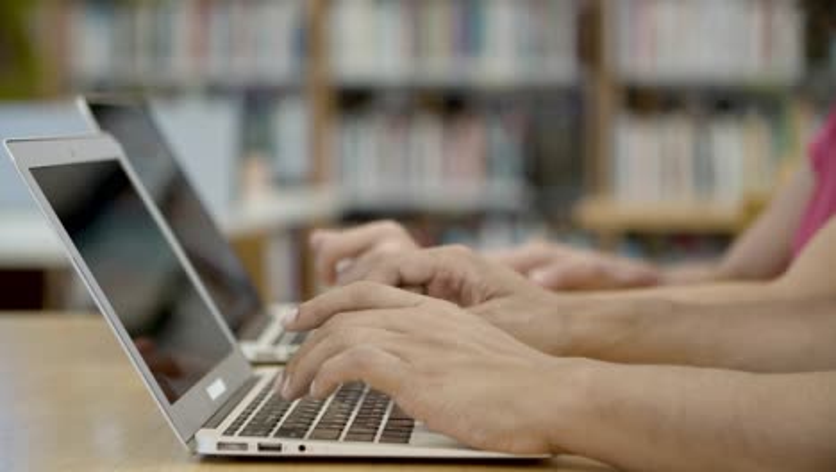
Input: For this image, determine the depth of the laptop keyboard at [326, 417].
Output: 1.26 meters
Input: Which is the more faraway one, the silver laptop at [195, 229] or the laptop screen at [136, 270]?
Output: the silver laptop
